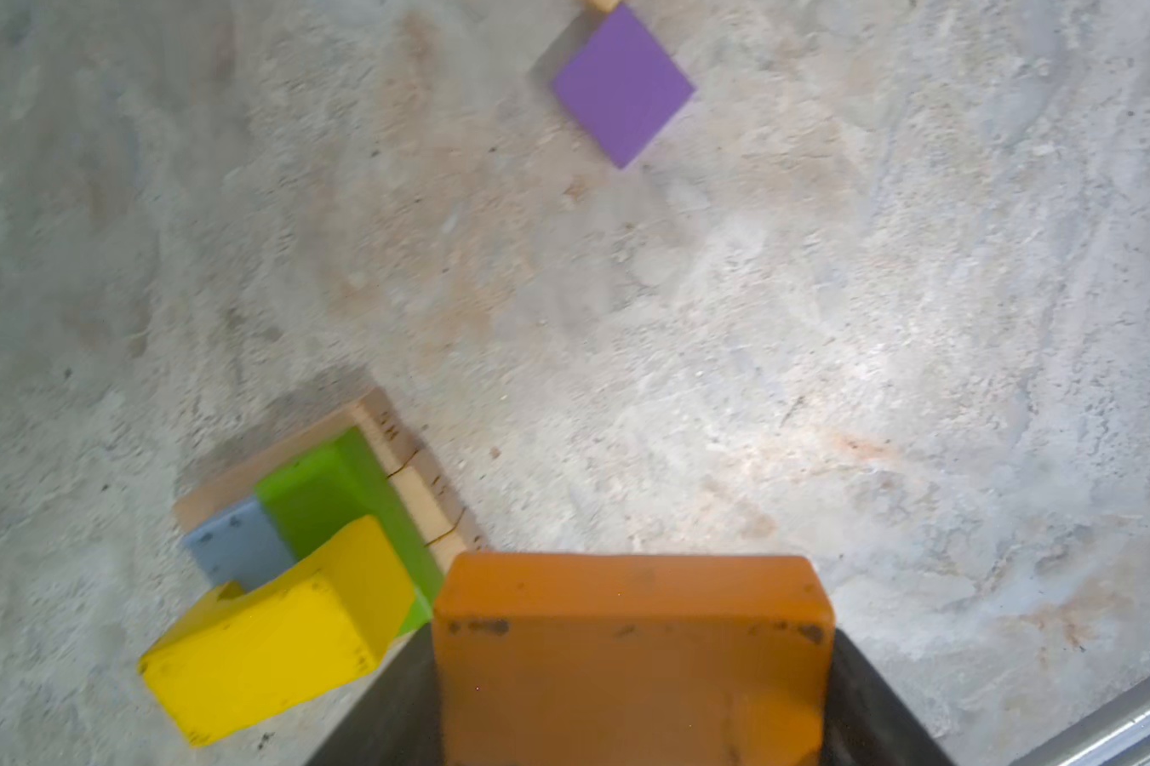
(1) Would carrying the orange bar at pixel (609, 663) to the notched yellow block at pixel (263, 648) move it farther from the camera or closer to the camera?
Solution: farther
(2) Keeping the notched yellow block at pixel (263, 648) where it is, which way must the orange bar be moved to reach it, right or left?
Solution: left
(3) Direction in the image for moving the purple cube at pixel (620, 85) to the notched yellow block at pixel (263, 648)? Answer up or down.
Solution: down
